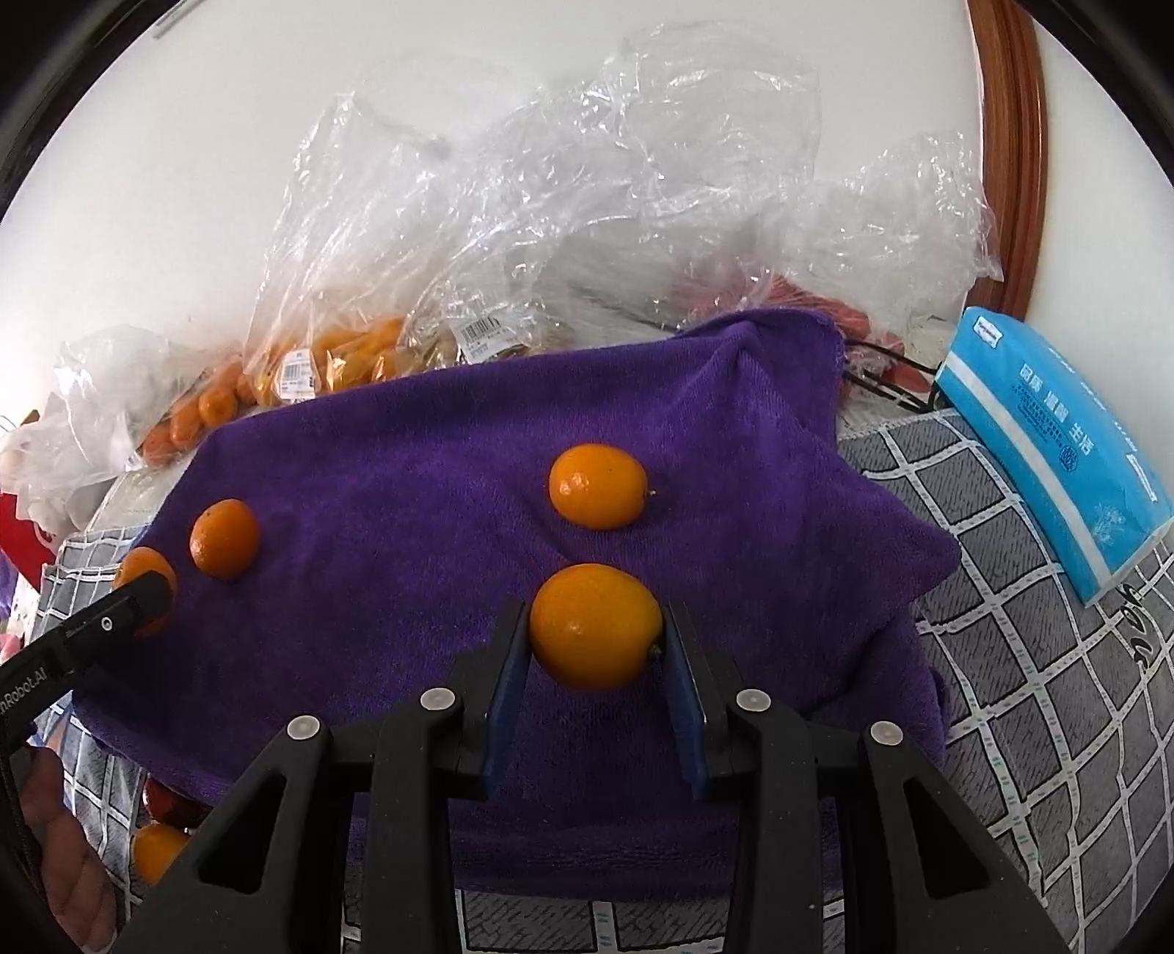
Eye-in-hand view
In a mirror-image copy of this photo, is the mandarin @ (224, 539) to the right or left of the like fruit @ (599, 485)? right
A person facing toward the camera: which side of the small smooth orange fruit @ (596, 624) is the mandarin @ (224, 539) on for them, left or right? right
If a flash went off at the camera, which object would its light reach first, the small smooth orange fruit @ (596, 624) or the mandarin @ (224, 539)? the small smooth orange fruit
